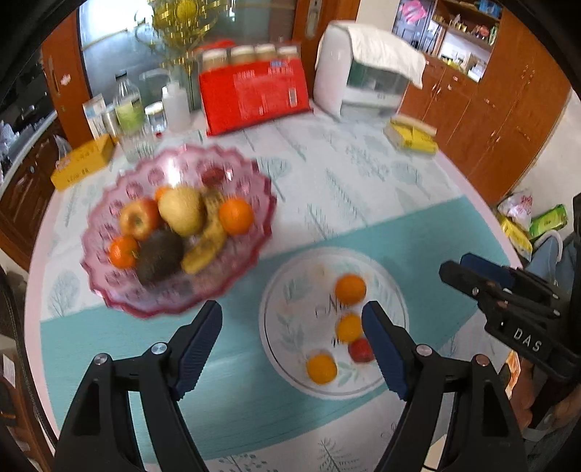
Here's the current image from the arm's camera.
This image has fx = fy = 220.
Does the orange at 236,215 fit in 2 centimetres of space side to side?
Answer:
No.
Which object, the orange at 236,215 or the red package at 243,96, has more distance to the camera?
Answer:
The red package.
